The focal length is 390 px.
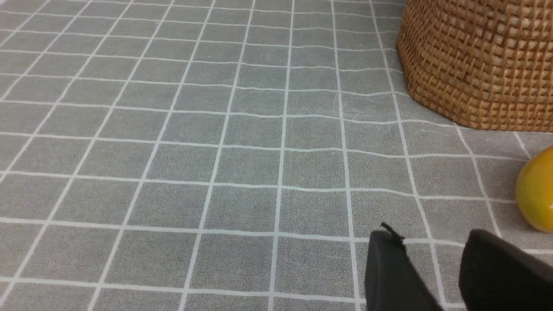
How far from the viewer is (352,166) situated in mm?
291

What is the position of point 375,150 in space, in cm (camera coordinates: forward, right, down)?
(30.4, 7.5, -0.8)

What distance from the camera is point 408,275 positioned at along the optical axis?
8.6 centimetres

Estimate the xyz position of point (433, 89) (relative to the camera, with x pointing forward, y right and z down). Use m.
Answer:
(0.328, 0.130, -0.059)

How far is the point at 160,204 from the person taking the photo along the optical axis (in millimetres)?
262

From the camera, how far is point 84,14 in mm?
441

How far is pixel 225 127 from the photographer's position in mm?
316

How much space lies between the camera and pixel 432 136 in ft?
1.039

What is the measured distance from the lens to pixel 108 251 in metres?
0.237

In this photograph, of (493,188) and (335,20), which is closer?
(493,188)

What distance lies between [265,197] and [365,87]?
0.525 feet

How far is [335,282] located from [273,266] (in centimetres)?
3.8

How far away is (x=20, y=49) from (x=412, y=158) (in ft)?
1.261

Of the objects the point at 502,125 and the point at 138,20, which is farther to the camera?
the point at 138,20

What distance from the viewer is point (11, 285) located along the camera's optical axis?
21.9 centimetres

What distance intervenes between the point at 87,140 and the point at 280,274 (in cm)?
18.4

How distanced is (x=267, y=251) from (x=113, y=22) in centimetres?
33.0

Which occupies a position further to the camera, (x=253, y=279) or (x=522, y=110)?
(x=522, y=110)

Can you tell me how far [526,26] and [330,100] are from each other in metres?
0.151

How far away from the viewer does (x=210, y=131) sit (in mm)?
313

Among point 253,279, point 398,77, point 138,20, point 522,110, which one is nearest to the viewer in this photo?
point 253,279

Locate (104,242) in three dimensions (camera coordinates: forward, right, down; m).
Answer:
(0.241, -0.107, 0.050)

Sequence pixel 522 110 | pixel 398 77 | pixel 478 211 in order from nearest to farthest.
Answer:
pixel 478 211 → pixel 522 110 → pixel 398 77
